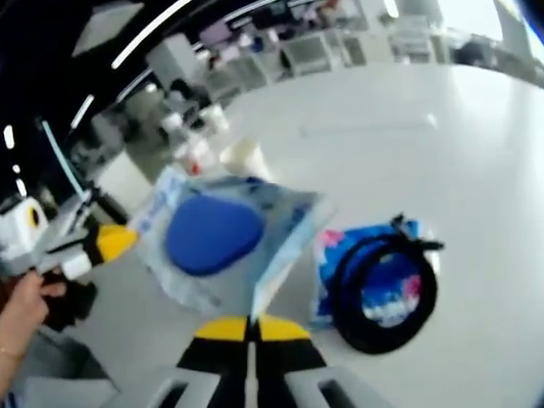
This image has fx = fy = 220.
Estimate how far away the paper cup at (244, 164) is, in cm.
32.7
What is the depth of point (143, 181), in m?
1.87
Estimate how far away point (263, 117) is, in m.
0.61
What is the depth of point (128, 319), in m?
0.31
